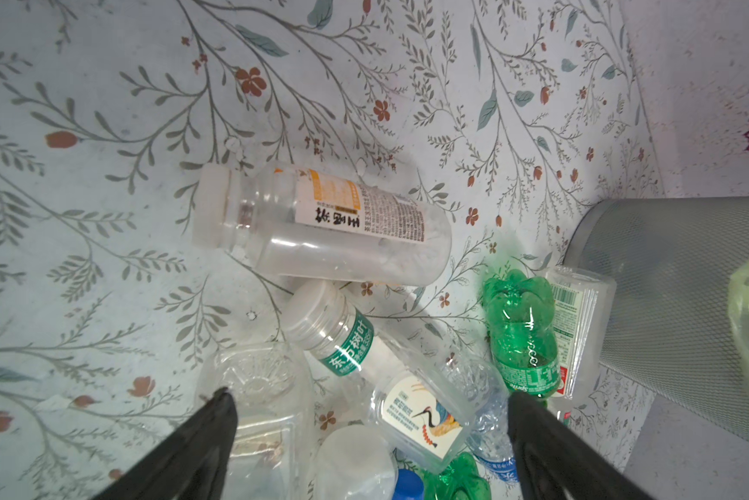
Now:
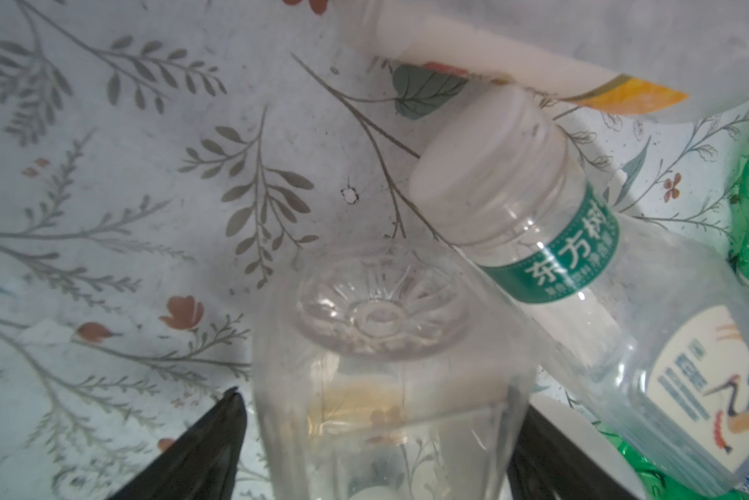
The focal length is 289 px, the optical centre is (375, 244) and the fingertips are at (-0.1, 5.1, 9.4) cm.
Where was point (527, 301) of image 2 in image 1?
[337, 373]
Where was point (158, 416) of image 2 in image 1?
[113, 453]
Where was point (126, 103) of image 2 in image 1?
[131, 278]
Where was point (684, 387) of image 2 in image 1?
[401, 414]
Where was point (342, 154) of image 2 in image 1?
[248, 295]
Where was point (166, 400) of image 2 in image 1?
[120, 442]
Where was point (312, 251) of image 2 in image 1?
[226, 346]
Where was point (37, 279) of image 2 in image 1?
[57, 371]
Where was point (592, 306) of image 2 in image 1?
[360, 377]
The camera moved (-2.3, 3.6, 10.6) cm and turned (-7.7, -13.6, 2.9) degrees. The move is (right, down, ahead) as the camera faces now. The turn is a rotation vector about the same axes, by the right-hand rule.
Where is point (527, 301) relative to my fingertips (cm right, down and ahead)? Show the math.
In image 1: (337, 373)
Lens distortion: small
With the camera's turn undone = (337, 373) rotated by (7.7, 13.6, -2.9) degrees = (411, 329)
Parallax in x = 411 - 527 = -116 px
Pixels from centre = 411 - 375 = 36 px
Depth = (focal length * move right - pixels from centre * move ahead) / parallax = (289 * (-2.3) - 36 * 10.6) / (-116) = (-664.7 - 381.6) / (-116) = -1046.3 / (-116) = 9.0 cm
Right of the camera = (x - centre x) * depth / focal length = (527 - 375) * 9.0 / 289 = 4.7 cm
Down from the camera = (y - centre y) * depth / focal length = (301 - 244) * 9.0 / 289 = 1.8 cm
Offset = (right, down, depth) - fingertips = (4.7, 1.8, 9.0) - (-0.1, 5.1, 9.4) = (4.8, -3.3, -0.4) cm
Between the fingers? no
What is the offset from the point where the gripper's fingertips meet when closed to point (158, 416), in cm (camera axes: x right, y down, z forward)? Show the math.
In image 1: (113, 453)
Lens distortion: small
With the camera's turn undone = (113, 453) rotated by (7.7, 13.6, -2.9) degrees = (238, 382)
Parallax in x = 238 - 158 = 80 px
Pixels from centre = 238 - 375 = -137 px
Depth = (focal length * move right - pixels from centre * move ahead) / parallax = (289 * (-2.3) - (-137) * 10.6) / 80 = (-664.7 - (-1452.2)) / 80 = 787.5 / 80 = 9.8 cm
Right of the camera ≈ -7.4 cm
Down from the camera ≈ 5.5 cm
Offset = (right, down, depth) - fingertips = (-7.4, 5.5, 9.8) - (-0.1, 5.1, 9.4) = (-7.3, 0.4, 0.4) cm
Between the fingers? no
